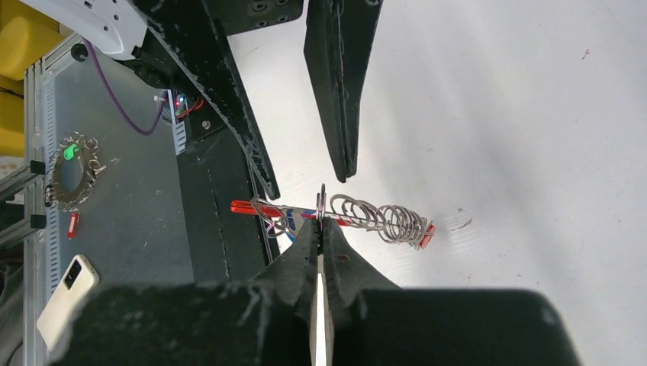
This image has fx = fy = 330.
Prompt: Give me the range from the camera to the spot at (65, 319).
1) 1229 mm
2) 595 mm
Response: 2)

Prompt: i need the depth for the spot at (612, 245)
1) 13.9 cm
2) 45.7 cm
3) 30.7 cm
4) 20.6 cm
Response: 3)

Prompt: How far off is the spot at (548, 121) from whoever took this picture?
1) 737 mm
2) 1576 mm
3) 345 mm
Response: 3)

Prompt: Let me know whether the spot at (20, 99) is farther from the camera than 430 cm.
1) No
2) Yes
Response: 1)

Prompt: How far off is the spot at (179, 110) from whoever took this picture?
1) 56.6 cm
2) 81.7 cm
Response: 1)

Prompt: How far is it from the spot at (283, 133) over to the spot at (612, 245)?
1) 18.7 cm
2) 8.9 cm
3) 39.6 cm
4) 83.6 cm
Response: 3)

